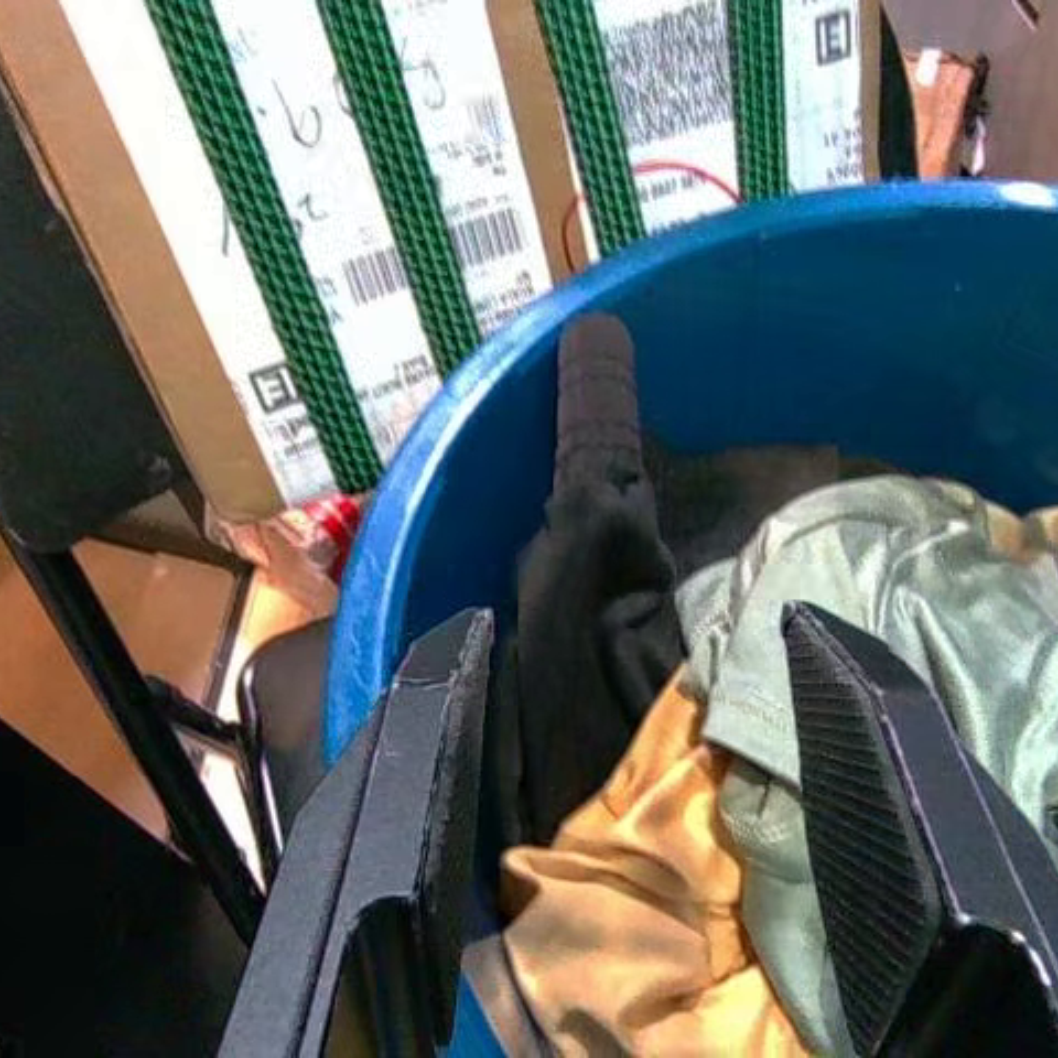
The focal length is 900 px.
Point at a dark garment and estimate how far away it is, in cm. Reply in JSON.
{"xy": [594, 651], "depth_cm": 23.4}
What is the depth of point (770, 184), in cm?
27.2
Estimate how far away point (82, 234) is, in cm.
22.0
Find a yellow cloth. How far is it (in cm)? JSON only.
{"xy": [629, 946], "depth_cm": 20.6}
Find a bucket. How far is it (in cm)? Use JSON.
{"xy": [1015, 340], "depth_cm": 27.9}
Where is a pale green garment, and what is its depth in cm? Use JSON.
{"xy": [966, 589], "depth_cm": 24.5}
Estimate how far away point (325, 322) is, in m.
0.242
